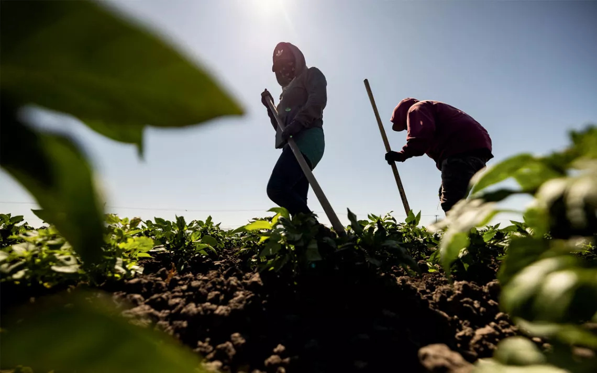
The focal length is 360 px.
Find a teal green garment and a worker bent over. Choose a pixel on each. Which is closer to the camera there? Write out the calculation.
Teal green garment: at (311, 144), depth ≈ 308.7 cm
Worker bent over: at (442, 143), depth ≈ 349.2 cm
Compare the depths: 308.7 < 349.2
Closer: teal green garment
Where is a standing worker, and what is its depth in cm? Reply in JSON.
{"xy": [296, 126], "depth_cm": 301.1}
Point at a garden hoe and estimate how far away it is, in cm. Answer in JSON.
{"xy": [308, 174], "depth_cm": 265.1}
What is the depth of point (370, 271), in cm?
178.5
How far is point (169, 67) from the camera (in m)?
0.747
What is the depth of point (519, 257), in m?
1.054
